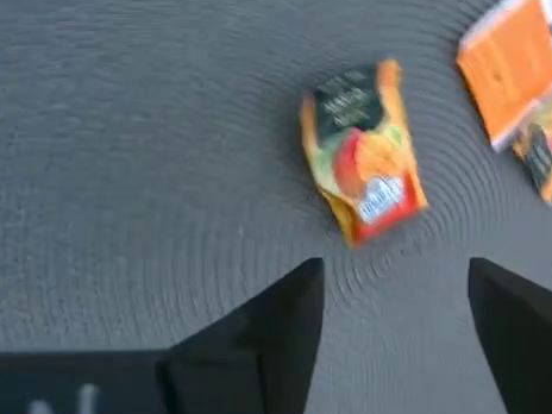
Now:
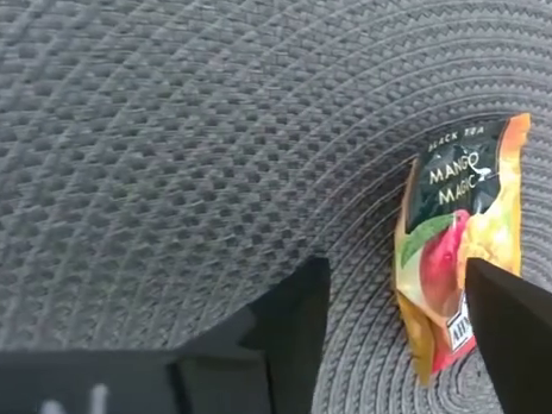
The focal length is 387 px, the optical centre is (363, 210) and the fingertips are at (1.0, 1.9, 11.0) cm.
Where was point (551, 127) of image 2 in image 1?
[416, 67]
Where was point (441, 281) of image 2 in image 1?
[351, 179]
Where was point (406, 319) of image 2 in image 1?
[332, 207]
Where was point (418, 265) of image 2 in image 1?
[331, 170]
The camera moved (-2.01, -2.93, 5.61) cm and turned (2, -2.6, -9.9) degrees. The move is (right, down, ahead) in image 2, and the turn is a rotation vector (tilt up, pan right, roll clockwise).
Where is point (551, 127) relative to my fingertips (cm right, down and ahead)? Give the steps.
In image 1: (416, 67)
Lens distortion: small
Corrected for the turn = (416, 67) rotated by (-2, 2.6, 9.9) degrees = (456, 94)
Parallax in x = 456 − 551 = -95 px
Pixels from centre = 456 − 363 = 93 px
Depth = (focal length × move right − pixels from centre × move ahead) ÷ parallax = (387 × (-2.01) − 93 × 5.61) ÷ (-95) = (-777.87 − 521.73) ÷ (-95) = -1299.6 ÷ (-95) = 13.7 cm
Right of the camera = (x − centre x) × depth ÷ focal length = (551 − 363) × 13.7 ÷ 387 = 6.7 cm
Down from the camera = (y − centre y) × depth ÷ focal length = (127 − 210) × 13.7 ÷ 387 = -2.9 cm
Offset = (right, down, depth) − fingertips = (6.7, -2.9, 13.7) − (1.0, 1.9, 11.0) = (5.7, -4.8, 2.7) cm
Would the fingertips close on that exact spot? no
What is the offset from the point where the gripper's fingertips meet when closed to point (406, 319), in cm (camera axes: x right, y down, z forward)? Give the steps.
In image 1: (332, 207)
Lens distortion: small
Corrected for the turn = (332, 207) rotated by (-2, 2.6, 9.9) degrees = (349, 217)
Parallax in y = 217 − 319 = -102 px
Pixels from centre = 217 − 210 = 7 px
Depth = (focal length × move down − pixels from centre × move ahead) ÷ parallax = (387 × (-2.93) − 7 × 5.61) ÷ (-102) = (-1133.91 − 39.27) ÷ (-102) = -1173.18 ÷ (-102) = 11.5 cm
Right of the camera = (x − centre x) × depth ÷ focal length = (406 − 363) × 11.5 ÷ 387 = 1.3 cm
Down from the camera = (y − centre y) × depth ÷ focal length = (319 − 210) × 11.5 ÷ 387 = 3.2 cm
Offset = (right, down, depth) − fingertips = (1.3, 3.2, 11.5) − (1.0, 1.9, 11.0) = (0.3, 1.3, 0.5) cm
Would the fingertips close on that exact spot? maybe
